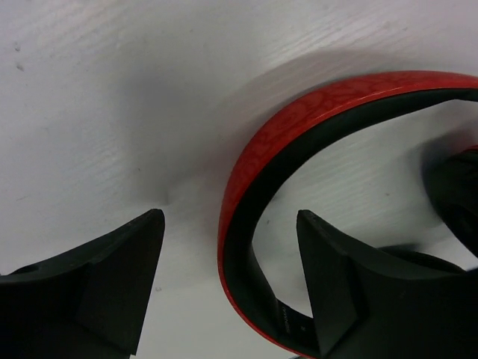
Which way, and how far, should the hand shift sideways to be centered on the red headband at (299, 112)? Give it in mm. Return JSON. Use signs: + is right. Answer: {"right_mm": 30}
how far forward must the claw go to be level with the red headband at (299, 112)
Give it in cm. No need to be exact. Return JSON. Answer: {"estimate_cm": 2}
